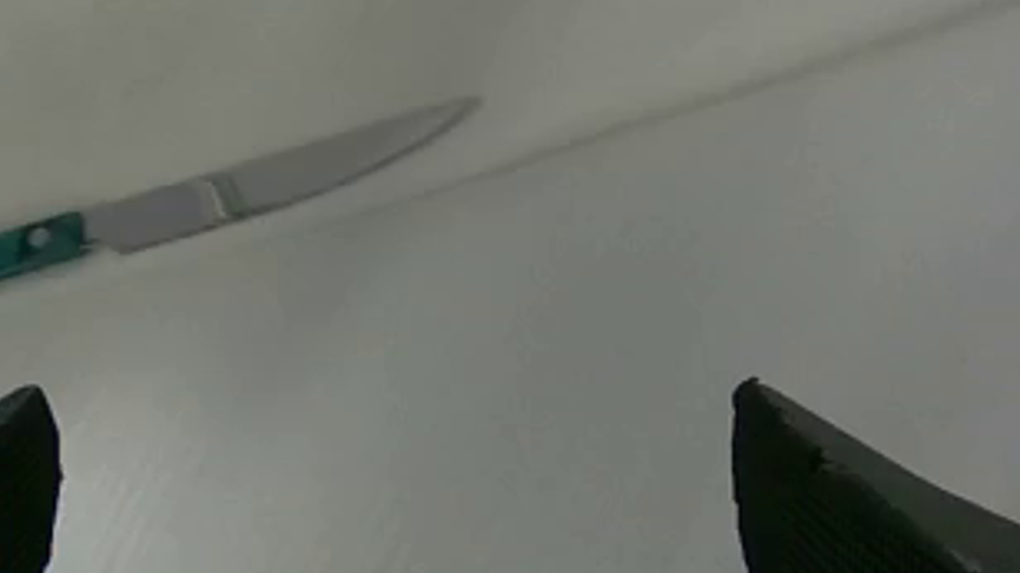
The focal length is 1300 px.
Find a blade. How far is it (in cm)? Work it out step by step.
Pixel: (266, 183)
Edges: (89, 237), (451, 128)
Span in the image = sqrt((451 - 89)^2 + (237 - 128)^2) = 378 px
Physical span: about 11.0 cm
Depth = focal length * physical span / span in the image = 1300 * 11.0 / 378 = 37.8 cm
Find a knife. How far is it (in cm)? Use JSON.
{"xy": [193, 207], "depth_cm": 37.8}
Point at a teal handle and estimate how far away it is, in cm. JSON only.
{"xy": [38, 243], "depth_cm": 37.9}
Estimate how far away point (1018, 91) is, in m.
0.368
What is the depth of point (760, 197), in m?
0.367
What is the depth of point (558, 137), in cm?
37.4
